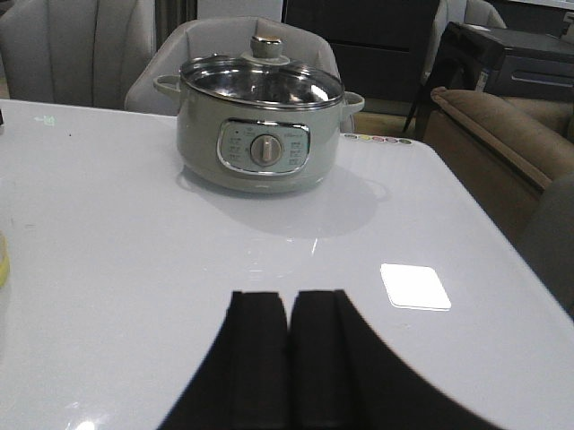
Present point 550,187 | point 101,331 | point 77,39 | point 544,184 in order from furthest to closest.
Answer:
point 77,39, point 544,184, point 550,187, point 101,331

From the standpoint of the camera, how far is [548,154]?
3.699ft

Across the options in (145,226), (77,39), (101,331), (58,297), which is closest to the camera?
(101,331)

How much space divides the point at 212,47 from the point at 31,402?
32.42 inches

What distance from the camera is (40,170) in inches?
24.24

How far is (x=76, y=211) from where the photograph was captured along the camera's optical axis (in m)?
0.544

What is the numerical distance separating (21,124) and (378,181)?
0.596 m

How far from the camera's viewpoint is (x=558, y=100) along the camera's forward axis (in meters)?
1.789

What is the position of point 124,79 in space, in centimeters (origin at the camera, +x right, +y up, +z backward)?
(-50.5, 39.6, -140.3)

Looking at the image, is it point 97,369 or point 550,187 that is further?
point 550,187

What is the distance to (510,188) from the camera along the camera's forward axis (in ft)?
3.960

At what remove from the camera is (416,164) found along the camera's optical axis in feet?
2.628

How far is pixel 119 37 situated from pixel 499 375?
1405 millimetres

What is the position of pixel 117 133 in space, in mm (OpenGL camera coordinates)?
(-283, 120, -751)

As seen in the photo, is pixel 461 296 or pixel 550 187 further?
pixel 550 187

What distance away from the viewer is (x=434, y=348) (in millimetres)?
416

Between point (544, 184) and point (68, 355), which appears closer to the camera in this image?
point (68, 355)

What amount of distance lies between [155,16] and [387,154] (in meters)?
0.965

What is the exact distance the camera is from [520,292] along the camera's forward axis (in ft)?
1.688

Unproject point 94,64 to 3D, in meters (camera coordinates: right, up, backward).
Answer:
(-0.620, 0.457, -1.456)

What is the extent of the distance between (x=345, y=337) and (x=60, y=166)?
0.638 meters

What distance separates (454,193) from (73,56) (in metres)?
1.300

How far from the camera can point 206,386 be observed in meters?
0.080
